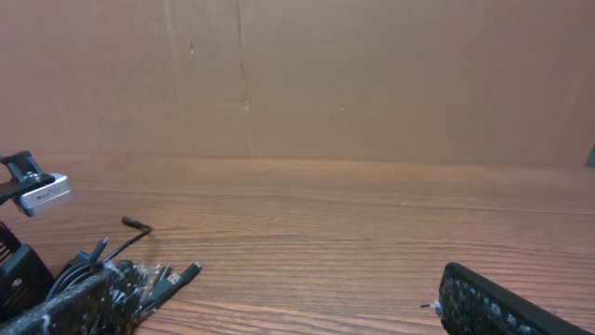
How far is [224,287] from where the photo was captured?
32.8 centimetres

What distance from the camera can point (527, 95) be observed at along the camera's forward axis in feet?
1.769

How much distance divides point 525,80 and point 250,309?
0.587 metres

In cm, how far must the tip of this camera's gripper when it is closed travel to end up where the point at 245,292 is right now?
25.3

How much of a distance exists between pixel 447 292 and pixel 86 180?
65.4 centimetres

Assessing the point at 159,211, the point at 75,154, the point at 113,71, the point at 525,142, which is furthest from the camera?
the point at 75,154

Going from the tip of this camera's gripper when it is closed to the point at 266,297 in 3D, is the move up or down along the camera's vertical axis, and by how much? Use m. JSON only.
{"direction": "down", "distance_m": 0.103}

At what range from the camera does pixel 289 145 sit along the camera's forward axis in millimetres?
635

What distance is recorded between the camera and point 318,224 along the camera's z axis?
0.428 meters

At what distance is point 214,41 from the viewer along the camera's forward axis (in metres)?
0.567

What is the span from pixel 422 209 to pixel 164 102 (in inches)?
21.11

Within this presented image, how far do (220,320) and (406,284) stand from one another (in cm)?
19.7

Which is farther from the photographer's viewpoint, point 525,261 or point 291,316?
point 525,261

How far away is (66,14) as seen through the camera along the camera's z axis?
1.895 feet

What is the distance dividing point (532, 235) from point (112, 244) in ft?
1.824

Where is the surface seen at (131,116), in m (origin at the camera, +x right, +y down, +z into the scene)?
(-0.354, -0.107, 0.651)

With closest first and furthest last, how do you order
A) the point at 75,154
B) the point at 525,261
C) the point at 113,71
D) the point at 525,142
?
the point at 525,261, the point at 525,142, the point at 113,71, the point at 75,154

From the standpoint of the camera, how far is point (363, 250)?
14.83 inches

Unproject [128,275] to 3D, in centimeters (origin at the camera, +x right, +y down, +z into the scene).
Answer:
(-4.6, 3.1, 8.3)

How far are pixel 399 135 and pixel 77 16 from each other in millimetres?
667

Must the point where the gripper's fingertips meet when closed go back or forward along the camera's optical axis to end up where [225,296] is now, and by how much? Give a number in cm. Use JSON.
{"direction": "forward", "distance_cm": 22.2}

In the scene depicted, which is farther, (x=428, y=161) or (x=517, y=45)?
(x=428, y=161)

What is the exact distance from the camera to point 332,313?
0.296 m

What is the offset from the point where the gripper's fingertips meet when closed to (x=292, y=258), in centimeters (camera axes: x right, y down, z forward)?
(-0.3, 7.7, 27.2)

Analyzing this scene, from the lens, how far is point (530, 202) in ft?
1.529

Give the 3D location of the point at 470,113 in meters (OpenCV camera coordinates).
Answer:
(0.332, -0.098, 0.565)

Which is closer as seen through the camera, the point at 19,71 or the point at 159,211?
the point at 159,211
